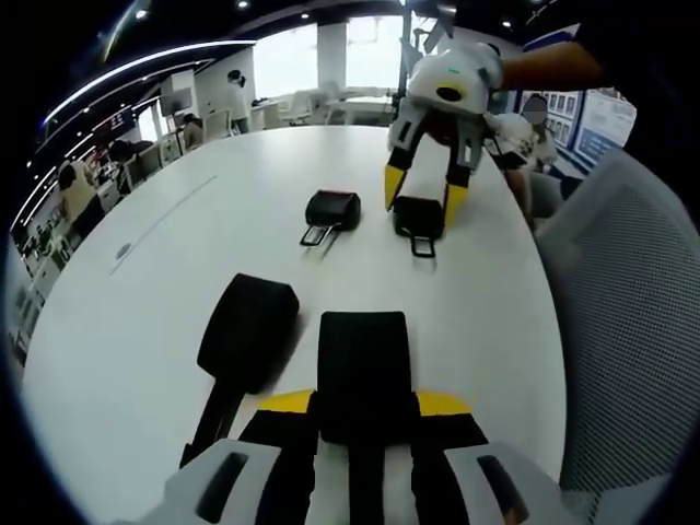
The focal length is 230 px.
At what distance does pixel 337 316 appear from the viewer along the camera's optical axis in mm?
125

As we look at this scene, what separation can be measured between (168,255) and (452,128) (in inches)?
14.82

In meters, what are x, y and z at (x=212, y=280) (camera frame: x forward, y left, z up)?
(0.195, 0.146, -0.001)

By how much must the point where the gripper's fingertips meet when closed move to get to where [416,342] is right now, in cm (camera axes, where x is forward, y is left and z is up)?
(4.1, -3.6, 1.4)

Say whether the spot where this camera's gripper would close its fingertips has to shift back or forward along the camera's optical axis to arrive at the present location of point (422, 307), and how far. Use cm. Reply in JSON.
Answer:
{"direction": "forward", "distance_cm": 6.0}

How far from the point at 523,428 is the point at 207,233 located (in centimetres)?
37.9

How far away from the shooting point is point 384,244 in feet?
0.73

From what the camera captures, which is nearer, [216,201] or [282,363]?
[282,363]

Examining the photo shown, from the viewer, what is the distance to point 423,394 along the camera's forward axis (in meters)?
0.10

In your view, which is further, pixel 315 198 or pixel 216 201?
pixel 216 201

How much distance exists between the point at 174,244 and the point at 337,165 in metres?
0.29

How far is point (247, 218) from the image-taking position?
26.3 centimetres

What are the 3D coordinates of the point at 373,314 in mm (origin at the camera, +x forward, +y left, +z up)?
(127, -7, -19)

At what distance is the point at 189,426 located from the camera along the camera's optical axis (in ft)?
0.35

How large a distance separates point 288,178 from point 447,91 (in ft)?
0.89

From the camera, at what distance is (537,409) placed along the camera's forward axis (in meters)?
0.11

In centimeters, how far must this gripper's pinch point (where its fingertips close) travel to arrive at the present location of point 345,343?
2.8

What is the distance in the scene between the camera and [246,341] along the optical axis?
0.12 m

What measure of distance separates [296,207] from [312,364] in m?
0.20

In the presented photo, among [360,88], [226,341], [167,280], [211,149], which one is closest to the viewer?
[226,341]

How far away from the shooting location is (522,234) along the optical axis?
24.3cm

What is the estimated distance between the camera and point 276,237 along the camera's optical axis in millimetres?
234

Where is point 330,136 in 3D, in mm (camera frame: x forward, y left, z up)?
(516, 77, 372)

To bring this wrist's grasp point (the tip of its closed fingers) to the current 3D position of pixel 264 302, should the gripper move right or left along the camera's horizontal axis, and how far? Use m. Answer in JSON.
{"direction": "left", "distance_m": 0.066}

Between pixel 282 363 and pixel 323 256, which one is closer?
pixel 282 363

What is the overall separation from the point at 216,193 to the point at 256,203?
4.94 inches

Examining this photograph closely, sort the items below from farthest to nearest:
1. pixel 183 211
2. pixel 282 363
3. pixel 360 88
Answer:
pixel 360 88, pixel 183 211, pixel 282 363
